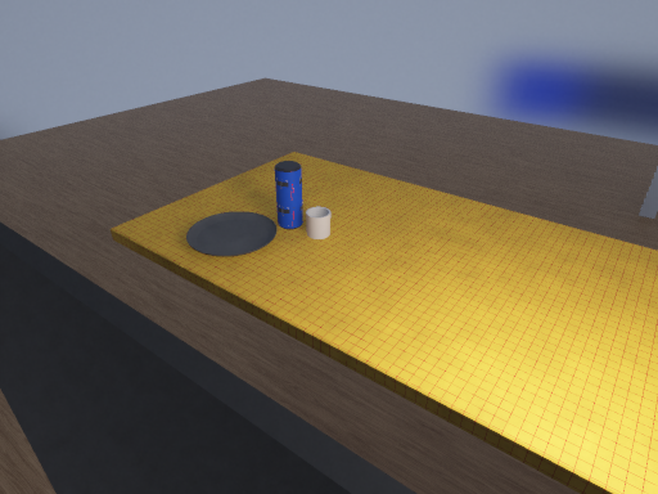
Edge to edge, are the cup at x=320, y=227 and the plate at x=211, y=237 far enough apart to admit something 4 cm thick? yep
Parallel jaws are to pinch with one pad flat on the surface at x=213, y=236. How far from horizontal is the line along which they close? ~90 deg
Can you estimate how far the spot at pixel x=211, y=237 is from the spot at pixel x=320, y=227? ~22 cm
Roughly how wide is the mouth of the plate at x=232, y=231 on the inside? ~18 cm
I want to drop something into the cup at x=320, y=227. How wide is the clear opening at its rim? ~4 cm
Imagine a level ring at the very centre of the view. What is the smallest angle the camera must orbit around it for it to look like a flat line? ~31 deg
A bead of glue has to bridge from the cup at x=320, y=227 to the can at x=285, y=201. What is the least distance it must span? ~2 cm
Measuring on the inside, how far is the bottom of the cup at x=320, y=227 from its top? ~5 cm
